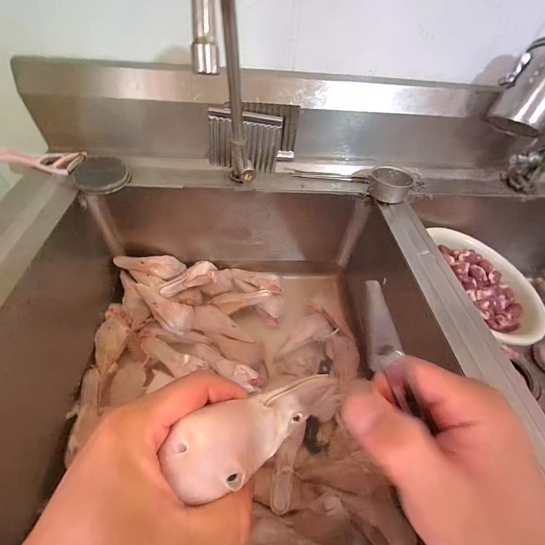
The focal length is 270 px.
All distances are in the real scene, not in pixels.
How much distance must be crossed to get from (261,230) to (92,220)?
0.306 metres

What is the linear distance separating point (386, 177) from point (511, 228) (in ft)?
1.792

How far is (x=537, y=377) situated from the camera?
0.578 meters

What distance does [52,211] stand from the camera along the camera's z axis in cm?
40.3

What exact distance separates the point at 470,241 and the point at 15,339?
783 mm

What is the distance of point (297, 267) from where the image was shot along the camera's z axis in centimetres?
64.1

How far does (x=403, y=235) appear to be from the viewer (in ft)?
1.400

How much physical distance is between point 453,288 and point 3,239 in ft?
1.940

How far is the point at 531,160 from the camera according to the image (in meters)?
0.495

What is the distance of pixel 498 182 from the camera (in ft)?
1.897

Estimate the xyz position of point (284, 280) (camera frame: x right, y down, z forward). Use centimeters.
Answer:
(2.7, 1.7, 62.2)

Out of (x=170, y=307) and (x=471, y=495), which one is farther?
(x=170, y=307)

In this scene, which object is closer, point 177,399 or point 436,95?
point 177,399

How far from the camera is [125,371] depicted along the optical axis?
0.468 metres

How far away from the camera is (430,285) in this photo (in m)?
0.368

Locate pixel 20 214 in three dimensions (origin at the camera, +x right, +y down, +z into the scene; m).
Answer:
(-0.350, -0.081, 0.380)

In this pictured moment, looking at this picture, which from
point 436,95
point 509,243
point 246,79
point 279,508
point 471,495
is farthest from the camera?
point 509,243

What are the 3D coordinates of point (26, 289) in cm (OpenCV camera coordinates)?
(-30.5, 2.1, 33.9)

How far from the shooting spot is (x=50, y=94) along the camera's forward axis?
1.481 ft

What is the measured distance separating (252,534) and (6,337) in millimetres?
374

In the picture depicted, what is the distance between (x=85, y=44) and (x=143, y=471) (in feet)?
2.279

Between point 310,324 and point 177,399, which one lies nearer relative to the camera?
point 177,399

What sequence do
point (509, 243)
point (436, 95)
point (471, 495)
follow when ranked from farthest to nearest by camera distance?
point (509, 243), point (436, 95), point (471, 495)
